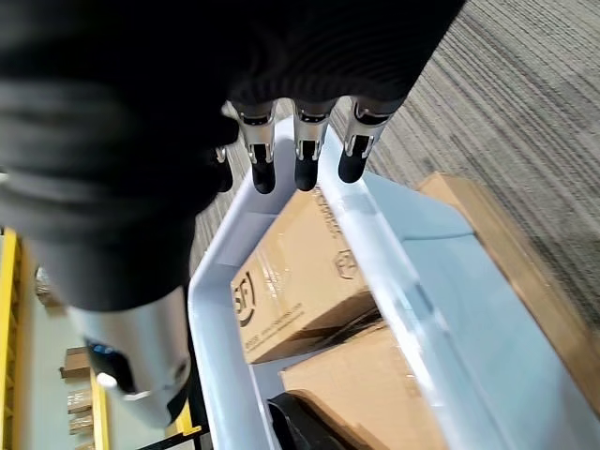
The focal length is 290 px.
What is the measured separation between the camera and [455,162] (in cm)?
52.1

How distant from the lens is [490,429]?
156 millimetres

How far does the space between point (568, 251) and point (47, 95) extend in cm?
55.7

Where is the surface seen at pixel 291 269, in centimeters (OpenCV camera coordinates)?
(0.6, 3.4, 33.4)

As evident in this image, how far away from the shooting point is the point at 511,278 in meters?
0.37

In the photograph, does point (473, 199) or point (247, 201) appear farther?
point (473, 199)

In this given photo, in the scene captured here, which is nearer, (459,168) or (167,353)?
(167,353)

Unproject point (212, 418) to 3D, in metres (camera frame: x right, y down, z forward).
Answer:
(-0.108, 0.263, 0.435)

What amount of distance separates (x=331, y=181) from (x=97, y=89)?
0.608 ft

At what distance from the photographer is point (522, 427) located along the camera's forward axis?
22.3cm

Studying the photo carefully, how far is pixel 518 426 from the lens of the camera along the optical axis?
8.75 inches

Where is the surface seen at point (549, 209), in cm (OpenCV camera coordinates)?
(37.6, -4.3, 42.1)

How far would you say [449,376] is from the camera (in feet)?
0.54

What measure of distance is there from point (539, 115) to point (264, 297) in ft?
1.57

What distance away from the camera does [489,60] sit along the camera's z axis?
481 mm

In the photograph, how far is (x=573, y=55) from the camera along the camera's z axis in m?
0.40

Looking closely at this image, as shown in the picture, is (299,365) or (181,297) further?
(299,365)

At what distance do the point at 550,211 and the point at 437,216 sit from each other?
212 mm

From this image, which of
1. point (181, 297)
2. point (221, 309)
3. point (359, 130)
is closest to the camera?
point (181, 297)

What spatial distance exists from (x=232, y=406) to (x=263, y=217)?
0.29m

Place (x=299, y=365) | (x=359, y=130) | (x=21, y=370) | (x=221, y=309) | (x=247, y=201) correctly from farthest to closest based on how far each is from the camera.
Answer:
(x=21, y=370)
(x=221, y=309)
(x=299, y=365)
(x=247, y=201)
(x=359, y=130)

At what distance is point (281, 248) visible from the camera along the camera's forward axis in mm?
347

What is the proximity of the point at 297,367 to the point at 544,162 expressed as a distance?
458mm
